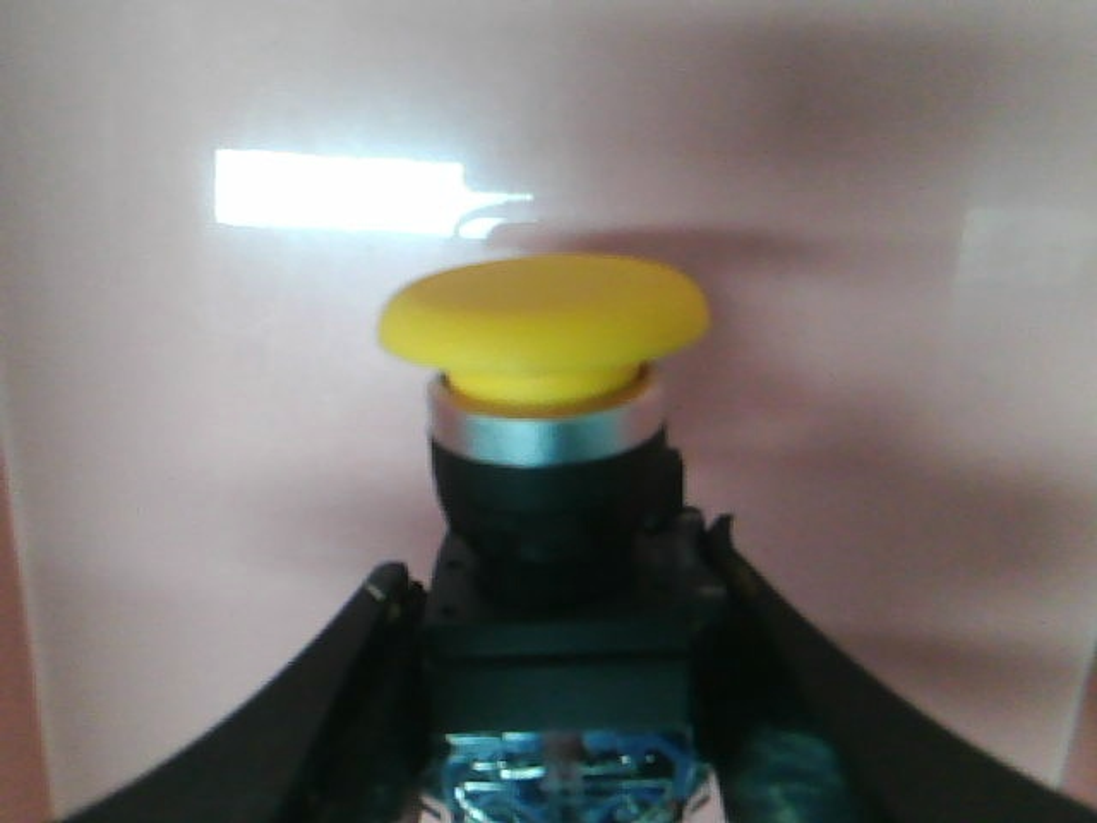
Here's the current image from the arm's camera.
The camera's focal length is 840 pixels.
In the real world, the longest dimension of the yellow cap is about 3.7 cm.
